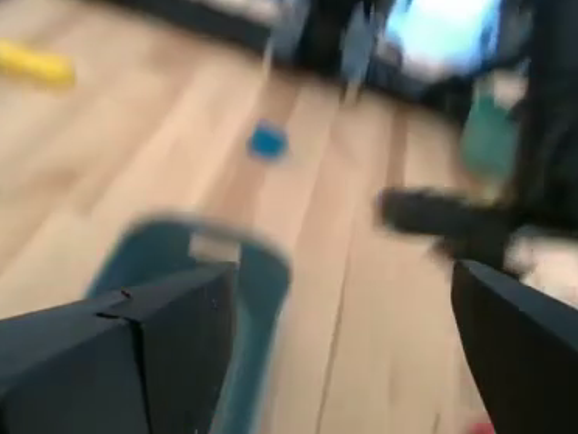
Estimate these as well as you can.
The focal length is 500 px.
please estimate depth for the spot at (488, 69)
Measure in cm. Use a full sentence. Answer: Along the camera's viewing axis, the spot at (488, 69) is 58.1 cm out.
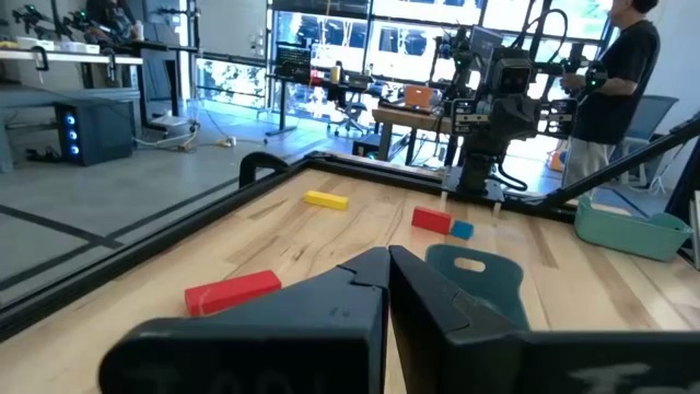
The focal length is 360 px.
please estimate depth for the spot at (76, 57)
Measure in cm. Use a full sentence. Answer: Along the camera's viewing axis, the spot at (76, 57) is 280.9 cm out.
